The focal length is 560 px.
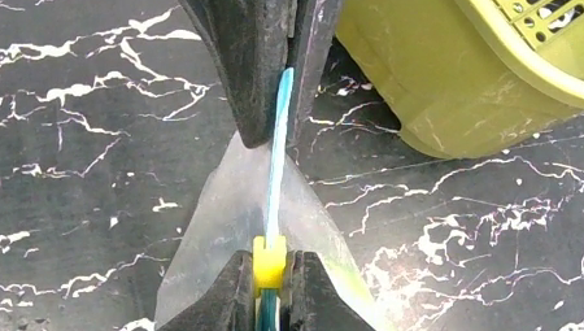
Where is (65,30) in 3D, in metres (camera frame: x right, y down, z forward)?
(-0.160, -0.095, 0.406)

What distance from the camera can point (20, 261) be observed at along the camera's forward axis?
350 millimetres

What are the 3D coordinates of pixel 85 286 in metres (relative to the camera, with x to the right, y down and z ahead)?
(-0.131, 0.077, 0.354)

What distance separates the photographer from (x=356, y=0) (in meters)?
0.372

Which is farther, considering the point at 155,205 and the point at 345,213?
the point at 345,213

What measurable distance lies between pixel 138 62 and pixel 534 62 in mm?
266

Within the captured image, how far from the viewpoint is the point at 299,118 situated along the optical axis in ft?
0.482

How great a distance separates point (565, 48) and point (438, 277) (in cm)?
23.4

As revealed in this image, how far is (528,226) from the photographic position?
44.1 centimetres

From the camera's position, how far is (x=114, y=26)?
1.361 ft

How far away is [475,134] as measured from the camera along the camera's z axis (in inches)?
14.56

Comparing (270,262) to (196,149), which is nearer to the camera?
(270,262)

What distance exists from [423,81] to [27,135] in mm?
261

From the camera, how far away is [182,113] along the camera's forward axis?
0.405 metres

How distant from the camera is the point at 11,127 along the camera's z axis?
1.231 feet

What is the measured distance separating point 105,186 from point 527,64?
0.268 metres

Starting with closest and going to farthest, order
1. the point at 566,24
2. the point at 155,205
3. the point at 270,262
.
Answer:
the point at 270,262
the point at 155,205
the point at 566,24
